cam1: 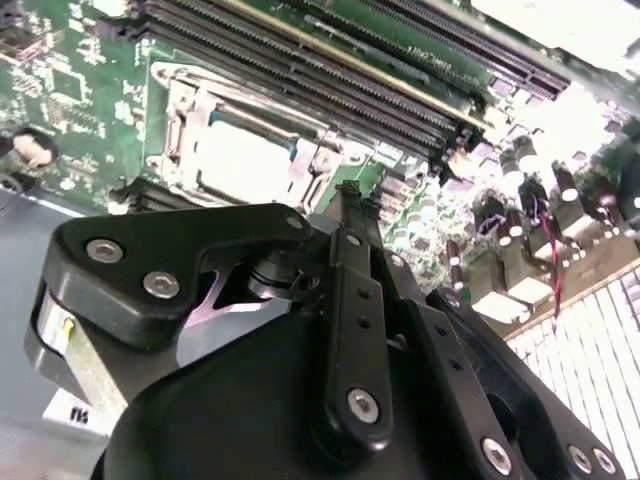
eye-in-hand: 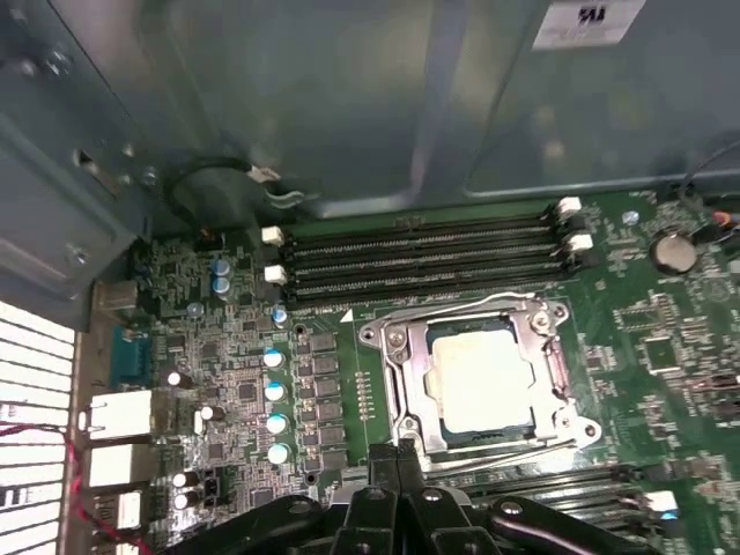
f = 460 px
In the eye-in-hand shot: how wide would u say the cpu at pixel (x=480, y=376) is 4.8 cm.
